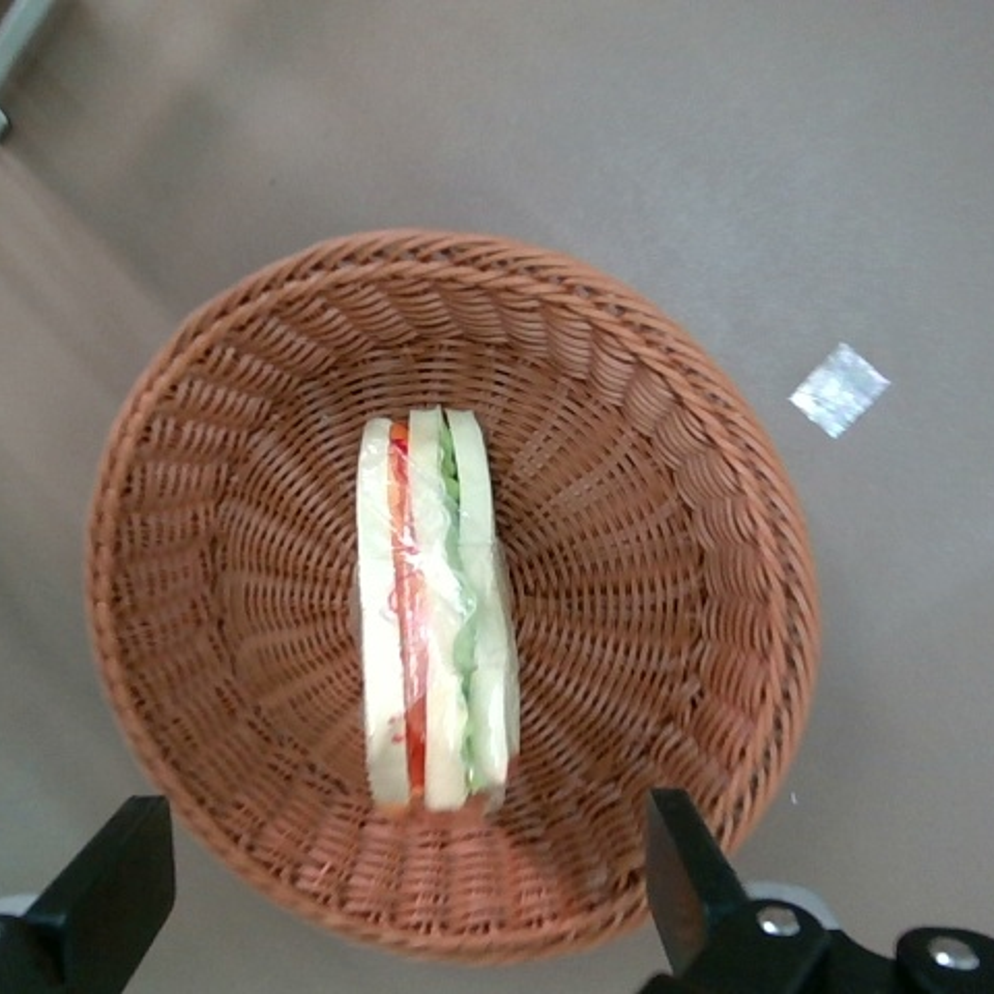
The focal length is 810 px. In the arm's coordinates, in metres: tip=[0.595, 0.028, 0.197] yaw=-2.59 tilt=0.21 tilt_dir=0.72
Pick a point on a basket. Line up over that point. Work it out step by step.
Basket: at (212, 624)
Spot straight below the gripper: (496, 595)
Error right in the image ~ -0.143 m
Error up in the image ~ -0.042 m
Image right, in the arm's axes = (cos(yaw), sin(yaw)) = (cos(-2.59), sin(-2.59)) = (-0.852, -0.524)
Image up, in the arm's axes = (-sin(yaw), cos(yaw)) = (0.524, -0.852)
Move = error right * image right + error up * image up = -0.143 * (-0.852, -0.524) + (-0.042) * (0.524, -0.852) = (0.100, 0.111) m
Target = tip + move = (0.595, 0.028) + (0.100, 0.111) = (0.695, 0.139) m
Length of the move = sqrt(0.100**2 + 0.111**2) = 0.149 m
Lined up before the move (within 0.02 m)? 0.149 >= 0.02, so no
